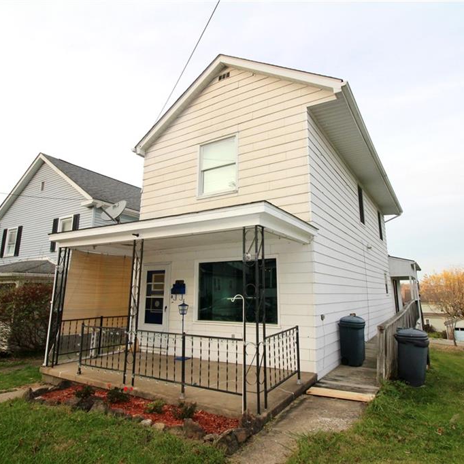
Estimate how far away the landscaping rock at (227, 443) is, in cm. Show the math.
Endpoints: (237, 430), (221, 451)
Actual size ≈ 30.1 cm
Apparent size = √((237 − 221)² + (451 − 430)²) = 26 px
Focal length ≈ 290 px
Depth = focal length × actual size / apparent size = 290 × 30.1 / 26 = 335.7 cm
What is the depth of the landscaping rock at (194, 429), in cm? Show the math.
Endpoints: (182, 423), (204, 437)
Actual size ≈ 31.7 cm
Apparent size = √((204 − 182)² + (437 − 423)²) = 26 px
Depth = focal length × actual size / apparent size = 290 × 31.7 / 26 = 353.6 cm
